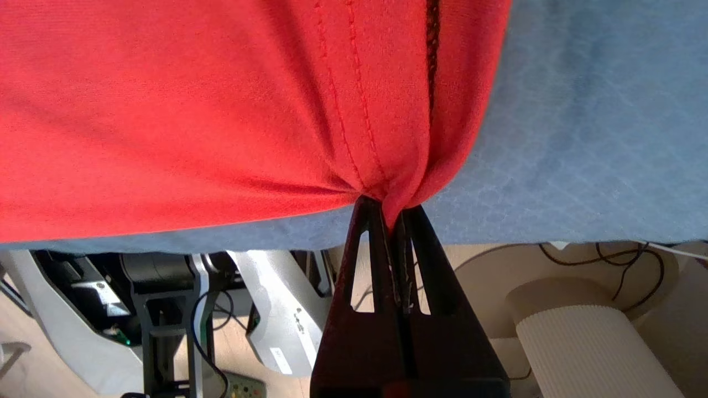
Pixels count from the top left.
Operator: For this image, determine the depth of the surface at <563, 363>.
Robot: Approx. 792 mm.
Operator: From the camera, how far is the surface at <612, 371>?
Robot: Approx. 751 mm.
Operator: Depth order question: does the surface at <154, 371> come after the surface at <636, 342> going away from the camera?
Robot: No.
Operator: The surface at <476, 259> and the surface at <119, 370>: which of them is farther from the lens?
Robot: The surface at <476, 259>.
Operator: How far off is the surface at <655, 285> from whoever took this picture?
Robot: Approx. 956 mm.
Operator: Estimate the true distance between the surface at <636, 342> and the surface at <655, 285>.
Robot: Approx. 244 mm.
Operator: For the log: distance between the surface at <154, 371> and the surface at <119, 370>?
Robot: Approx. 160 mm.
